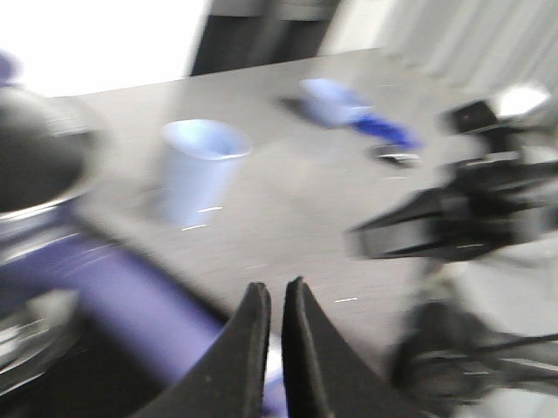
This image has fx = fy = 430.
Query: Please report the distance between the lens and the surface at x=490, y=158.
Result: 32.2 cm.
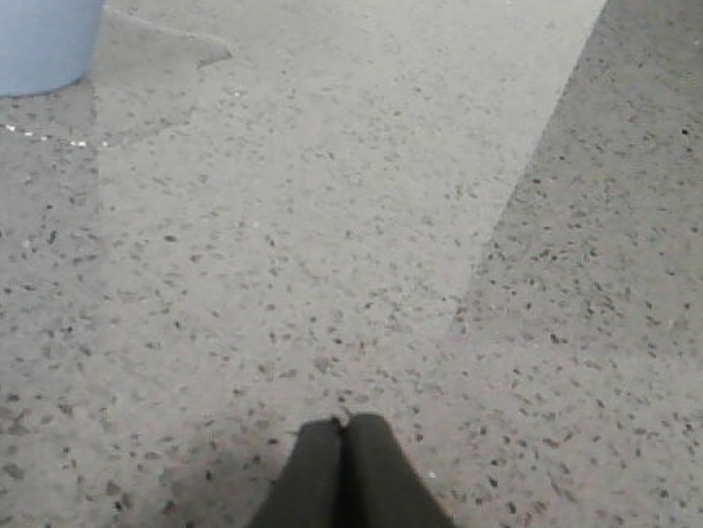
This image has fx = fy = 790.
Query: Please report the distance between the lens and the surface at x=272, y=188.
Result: 21.8 cm.
